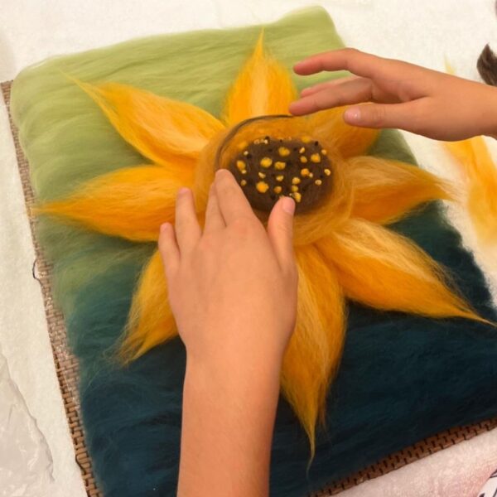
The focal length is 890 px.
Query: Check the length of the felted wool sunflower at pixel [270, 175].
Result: 280 mm
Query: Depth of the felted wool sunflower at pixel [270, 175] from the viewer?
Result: 519 mm
